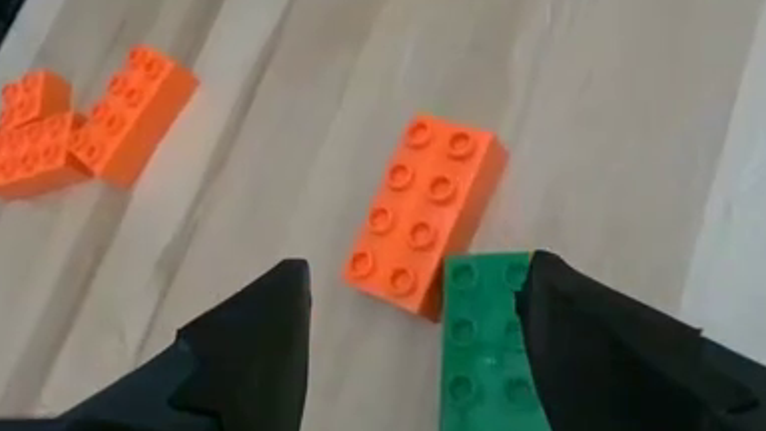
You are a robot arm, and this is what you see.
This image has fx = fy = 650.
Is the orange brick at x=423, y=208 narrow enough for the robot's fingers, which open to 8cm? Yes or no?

yes

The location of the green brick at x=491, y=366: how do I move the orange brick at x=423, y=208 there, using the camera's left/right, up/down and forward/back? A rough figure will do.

2cm to the right, then 4cm down, then 3cm back

